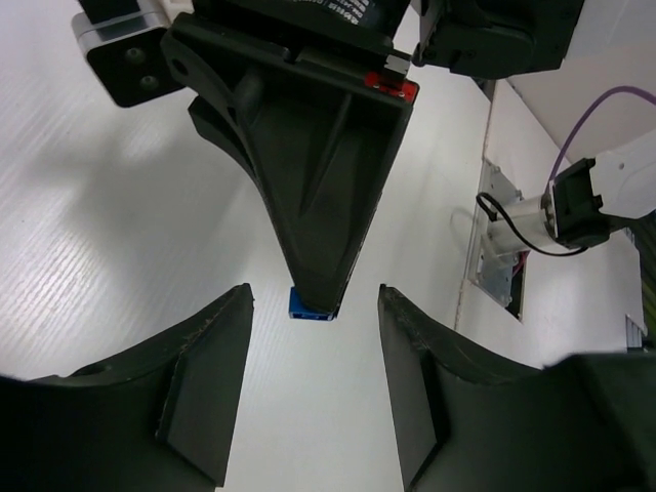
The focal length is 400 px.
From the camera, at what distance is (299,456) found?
1.017ft

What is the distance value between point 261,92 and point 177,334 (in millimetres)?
101

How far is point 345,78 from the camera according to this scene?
0.487 ft

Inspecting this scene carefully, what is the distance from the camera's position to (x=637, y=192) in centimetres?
38.1

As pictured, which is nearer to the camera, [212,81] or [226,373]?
[226,373]

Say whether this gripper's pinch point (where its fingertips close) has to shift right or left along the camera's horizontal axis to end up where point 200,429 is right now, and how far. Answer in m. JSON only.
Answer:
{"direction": "left", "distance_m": 0.024}

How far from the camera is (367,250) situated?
40.2cm

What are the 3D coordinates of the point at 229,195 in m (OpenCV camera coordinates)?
(-0.082, -0.041, 0.321)

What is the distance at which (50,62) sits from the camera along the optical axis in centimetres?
26.1

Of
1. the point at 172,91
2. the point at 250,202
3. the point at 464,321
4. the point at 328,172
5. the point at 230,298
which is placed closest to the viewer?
the point at 230,298

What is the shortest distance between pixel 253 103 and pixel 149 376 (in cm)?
11.3

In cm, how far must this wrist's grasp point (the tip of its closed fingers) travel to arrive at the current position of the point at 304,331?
19.6

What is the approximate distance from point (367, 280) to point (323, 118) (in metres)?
0.25

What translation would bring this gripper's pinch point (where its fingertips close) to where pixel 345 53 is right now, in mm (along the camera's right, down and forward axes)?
(12, -92, 3)

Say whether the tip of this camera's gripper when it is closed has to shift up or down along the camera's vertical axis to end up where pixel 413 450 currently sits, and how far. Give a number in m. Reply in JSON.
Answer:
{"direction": "down", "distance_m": 0.028}

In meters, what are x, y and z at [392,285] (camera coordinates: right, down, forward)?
(0.062, 0.040, 0.414)

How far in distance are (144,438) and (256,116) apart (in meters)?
0.12

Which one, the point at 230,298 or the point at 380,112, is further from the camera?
the point at 380,112

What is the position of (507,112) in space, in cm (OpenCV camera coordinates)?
(29.6, -22.5, 67.0)

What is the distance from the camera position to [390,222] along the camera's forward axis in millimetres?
432

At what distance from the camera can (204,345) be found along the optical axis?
9.6cm

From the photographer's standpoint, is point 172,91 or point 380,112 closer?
point 380,112

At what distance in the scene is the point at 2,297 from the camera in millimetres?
221

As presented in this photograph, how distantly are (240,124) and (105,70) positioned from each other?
0.276 feet

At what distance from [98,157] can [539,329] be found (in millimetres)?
580

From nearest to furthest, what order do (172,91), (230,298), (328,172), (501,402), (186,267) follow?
1. (501,402)
2. (230,298)
3. (328,172)
4. (172,91)
5. (186,267)

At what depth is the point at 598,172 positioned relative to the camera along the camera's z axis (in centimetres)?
41.2
